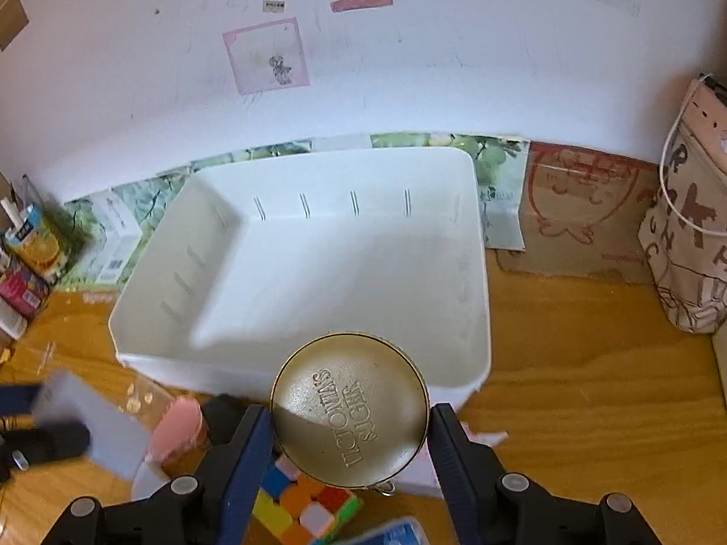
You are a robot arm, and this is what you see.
<question>Edge to edge, how wide is the round gold tin located at (350, 411), in mm? Roughly is fine. Just the number.</question>
<answer>52</answer>
<question>camera to the wooden desk located at (613, 421) distance pls
Answer in mm. Roughly is fine. Just the number.</question>
<answer>244</answer>
<question>Tell me the distance between the wooden desk located at (613, 421) and the round gold tin located at (350, 411). Answer in mm. Roughly is fine. Just the number.</question>
<answer>264</answer>
<question>Which is nearer to us in this shot, the round gold tin located at (350, 411) or the colour cube located at (307, 510)?</question>
<answer>round gold tin</answer>
